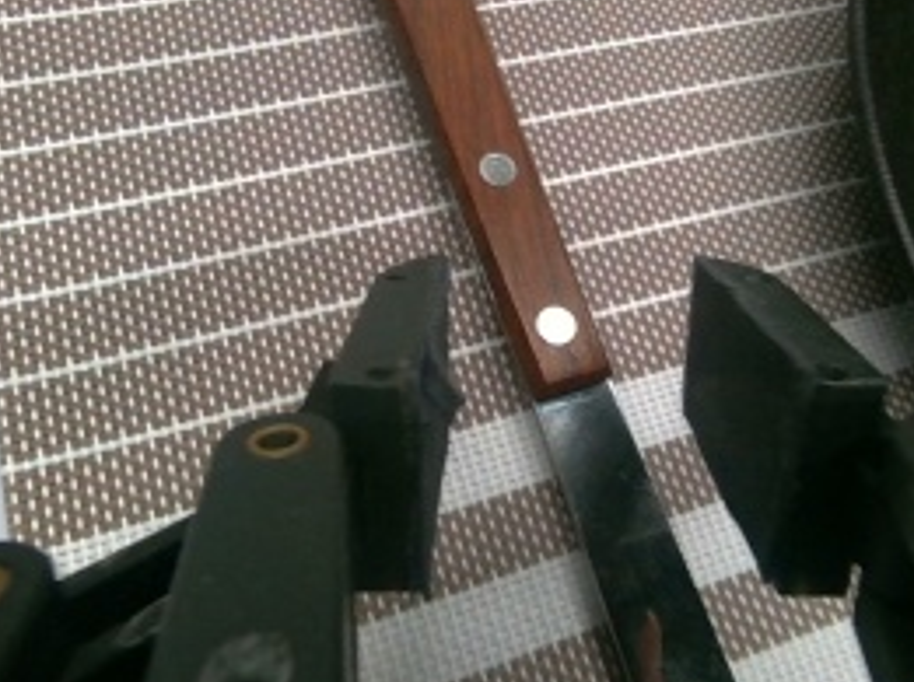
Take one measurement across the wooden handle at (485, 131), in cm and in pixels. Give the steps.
True span ≈ 1.3 cm
Opposite edges: (443, 147), (515, 120)
Span in the image = √((515 - 443)² + (147 - 120)²) = 77 px
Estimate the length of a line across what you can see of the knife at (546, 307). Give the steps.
True span ≈ 1.3 cm
Opposite edges: (502, 324), (581, 294)
Span in the image = √((581 - 502)² + (324 - 294)²) = 85 px
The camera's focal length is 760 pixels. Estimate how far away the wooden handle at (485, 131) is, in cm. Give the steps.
Distance from the camera = focal length · true span / span in the image = 760 · 1.3 / 77 = 12.8 cm
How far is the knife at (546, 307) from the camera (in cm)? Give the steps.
Distance from the camera = focal length · true span / span in the image = 760 · 1.3 / 85 = 11.6 cm
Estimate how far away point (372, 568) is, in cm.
7.8
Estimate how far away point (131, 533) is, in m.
0.11
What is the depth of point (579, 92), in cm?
14.1
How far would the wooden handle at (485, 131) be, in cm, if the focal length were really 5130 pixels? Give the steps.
Distance from the camera = focal length · true span / span in the image = 5130 · 1.3 / 77 = 86.6 cm
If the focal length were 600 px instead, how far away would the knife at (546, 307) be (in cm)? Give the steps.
Distance from the camera = focal length · true span / span in the image = 600 · 1.3 / 85 = 9.2 cm
